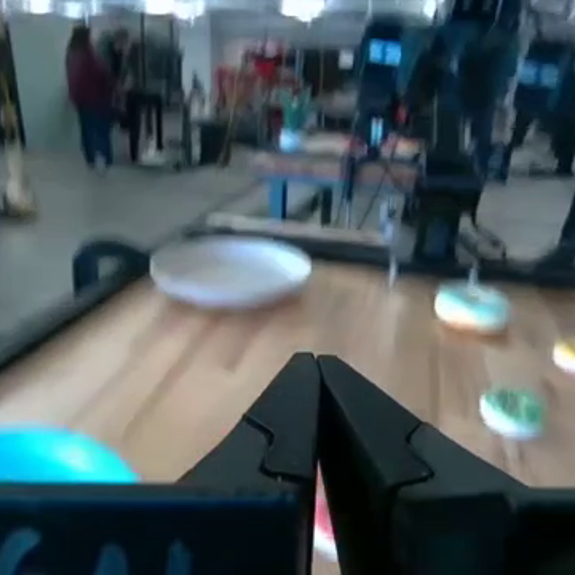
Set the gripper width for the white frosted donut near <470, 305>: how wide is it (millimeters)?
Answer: The span of the white frosted donut near <470, 305> from edge to edge is 78 millimeters.
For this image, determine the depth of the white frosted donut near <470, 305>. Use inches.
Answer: The distance between the lens and the white frosted donut near <470, 305> is 22 inches.
